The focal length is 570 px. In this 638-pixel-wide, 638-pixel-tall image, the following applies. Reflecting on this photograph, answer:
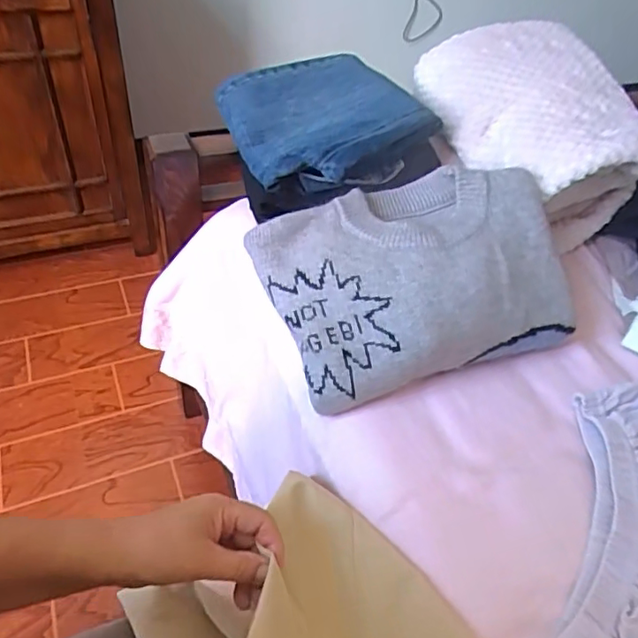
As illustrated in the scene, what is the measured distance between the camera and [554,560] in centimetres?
46.3

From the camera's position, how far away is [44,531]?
14.37 inches

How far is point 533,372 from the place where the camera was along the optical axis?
60.0 centimetres

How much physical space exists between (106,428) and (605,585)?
1028mm

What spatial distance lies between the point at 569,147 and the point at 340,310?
1.066 ft

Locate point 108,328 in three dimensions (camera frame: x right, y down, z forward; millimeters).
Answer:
(-534, 24, 1442)

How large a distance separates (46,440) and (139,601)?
0.81 meters

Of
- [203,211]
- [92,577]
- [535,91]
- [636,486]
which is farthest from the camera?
[203,211]

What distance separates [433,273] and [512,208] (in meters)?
0.14

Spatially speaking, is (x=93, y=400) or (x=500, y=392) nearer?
(x=500, y=392)

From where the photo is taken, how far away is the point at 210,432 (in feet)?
2.60

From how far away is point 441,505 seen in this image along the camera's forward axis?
19.56 inches

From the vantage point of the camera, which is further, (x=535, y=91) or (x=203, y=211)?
(x=203, y=211)

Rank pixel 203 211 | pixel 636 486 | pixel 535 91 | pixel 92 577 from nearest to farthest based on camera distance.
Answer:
pixel 92 577 → pixel 636 486 → pixel 535 91 → pixel 203 211

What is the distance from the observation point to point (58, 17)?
1300mm

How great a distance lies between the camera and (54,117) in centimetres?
137.0

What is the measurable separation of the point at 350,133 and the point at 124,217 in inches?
42.42

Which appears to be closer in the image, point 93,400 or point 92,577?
point 92,577

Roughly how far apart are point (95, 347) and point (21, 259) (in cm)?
38.6

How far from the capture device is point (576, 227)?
0.76 meters

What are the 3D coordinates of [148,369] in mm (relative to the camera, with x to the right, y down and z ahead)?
(-398, 119, 1329)

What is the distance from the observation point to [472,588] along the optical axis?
1.481 feet

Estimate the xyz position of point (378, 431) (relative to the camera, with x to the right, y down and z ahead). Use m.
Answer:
(0.057, 0.108, 0.546)
